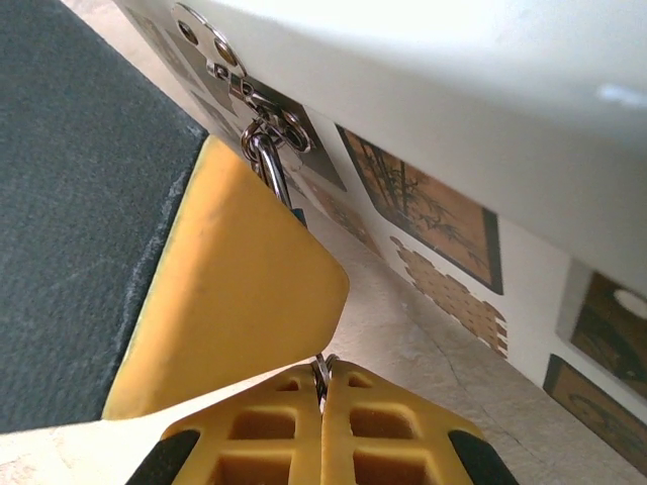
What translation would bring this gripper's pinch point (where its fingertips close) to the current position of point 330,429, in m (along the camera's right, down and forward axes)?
(0.001, -0.003, -0.029)

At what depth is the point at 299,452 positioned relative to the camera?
59 mm

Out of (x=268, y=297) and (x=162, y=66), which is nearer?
(x=268, y=297)

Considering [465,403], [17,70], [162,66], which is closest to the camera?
[17,70]

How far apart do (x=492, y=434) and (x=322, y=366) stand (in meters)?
0.056

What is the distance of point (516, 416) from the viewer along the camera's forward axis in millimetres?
108

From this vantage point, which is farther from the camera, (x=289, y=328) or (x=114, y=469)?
(x=114, y=469)

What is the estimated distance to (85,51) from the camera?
4.7 centimetres

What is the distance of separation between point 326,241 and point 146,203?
0.338ft

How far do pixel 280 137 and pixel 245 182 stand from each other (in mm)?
39

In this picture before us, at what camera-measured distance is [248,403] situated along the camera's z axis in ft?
0.239

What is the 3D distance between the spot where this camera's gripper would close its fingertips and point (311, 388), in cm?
1.6

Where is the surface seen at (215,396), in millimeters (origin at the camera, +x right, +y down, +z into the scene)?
(-36, 54, 137)

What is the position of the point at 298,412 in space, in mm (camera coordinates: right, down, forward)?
(-4, 31, 70)

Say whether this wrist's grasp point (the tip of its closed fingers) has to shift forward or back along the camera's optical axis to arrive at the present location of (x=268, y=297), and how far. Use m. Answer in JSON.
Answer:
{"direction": "back", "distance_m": 0.034}

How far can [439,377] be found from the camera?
0.387ft

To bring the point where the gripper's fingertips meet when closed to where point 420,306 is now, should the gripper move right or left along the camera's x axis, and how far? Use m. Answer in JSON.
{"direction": "right", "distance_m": 0.031}

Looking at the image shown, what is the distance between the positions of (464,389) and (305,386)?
58mm

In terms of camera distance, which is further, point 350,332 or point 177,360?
point 350,332

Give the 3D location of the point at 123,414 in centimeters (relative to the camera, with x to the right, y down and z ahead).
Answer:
(-2.4, 2.1, 4.8)

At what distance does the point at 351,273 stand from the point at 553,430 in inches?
2.89

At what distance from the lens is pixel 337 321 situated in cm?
7.8

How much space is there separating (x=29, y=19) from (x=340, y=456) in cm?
6.8

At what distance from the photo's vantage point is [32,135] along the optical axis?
45 mm

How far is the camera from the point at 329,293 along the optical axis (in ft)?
0.240

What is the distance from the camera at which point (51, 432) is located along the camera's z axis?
151 millimetres

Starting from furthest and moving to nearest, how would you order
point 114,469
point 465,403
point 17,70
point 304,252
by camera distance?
point 114,469 > point 465,403 > point 304,252 > point 17,70
